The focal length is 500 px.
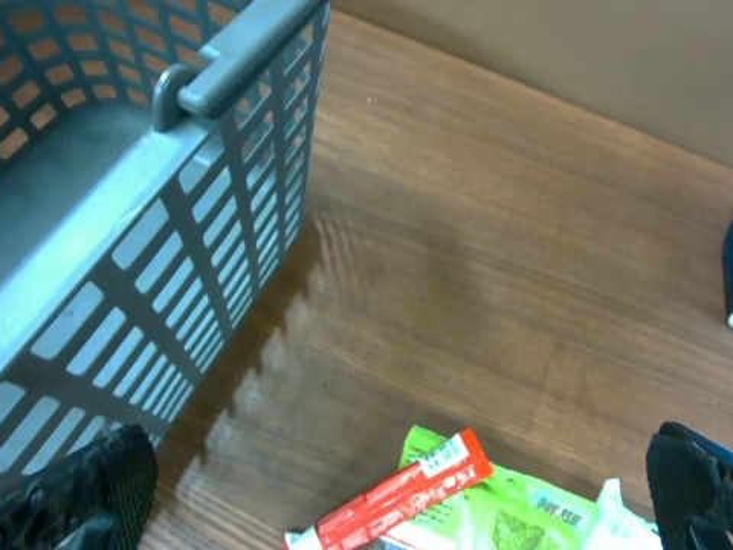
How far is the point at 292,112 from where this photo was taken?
0.260 metres

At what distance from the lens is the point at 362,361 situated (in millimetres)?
404

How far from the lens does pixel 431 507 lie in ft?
1.095

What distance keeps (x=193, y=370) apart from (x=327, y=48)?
0.395 metres

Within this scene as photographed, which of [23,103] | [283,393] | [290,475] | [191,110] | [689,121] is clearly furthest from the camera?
[689,121]

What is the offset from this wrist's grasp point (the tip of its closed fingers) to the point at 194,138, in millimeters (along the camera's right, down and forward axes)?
(-63, -80, 75)

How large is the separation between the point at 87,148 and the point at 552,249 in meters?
0.427

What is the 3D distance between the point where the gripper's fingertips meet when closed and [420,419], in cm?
30.5

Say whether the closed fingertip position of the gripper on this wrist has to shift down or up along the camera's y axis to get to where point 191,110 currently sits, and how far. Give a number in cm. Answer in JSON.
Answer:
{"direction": "up", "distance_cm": 8.8}

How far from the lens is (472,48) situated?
0.549m

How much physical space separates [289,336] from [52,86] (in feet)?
0.964

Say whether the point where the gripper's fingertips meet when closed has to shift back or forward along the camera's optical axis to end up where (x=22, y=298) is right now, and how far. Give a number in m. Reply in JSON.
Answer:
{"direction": "forward", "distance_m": 0.047}

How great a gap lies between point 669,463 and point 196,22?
0.368 meters

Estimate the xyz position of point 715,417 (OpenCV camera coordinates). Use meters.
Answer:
(0.300, 0.123, 0.400)

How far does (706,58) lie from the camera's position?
1.453 feet

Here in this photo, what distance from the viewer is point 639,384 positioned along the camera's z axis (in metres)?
0.409

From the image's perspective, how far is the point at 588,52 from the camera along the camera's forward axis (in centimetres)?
49.2

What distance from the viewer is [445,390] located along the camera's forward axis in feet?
1.305

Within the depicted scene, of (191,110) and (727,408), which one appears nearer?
(191,110)

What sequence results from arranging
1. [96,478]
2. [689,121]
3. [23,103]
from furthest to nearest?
1. [689,121]
2. [23,103]
3. [96,478]

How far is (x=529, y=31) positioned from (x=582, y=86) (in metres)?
0.086

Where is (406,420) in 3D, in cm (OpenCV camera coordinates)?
(3.2, 11.4, 38.6)

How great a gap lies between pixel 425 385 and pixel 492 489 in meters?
0.094

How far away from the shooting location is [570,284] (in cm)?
44.6

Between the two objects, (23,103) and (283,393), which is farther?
(23,103)

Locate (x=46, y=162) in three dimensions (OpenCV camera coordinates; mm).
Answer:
(-270, -95, 439)

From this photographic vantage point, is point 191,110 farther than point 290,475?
No
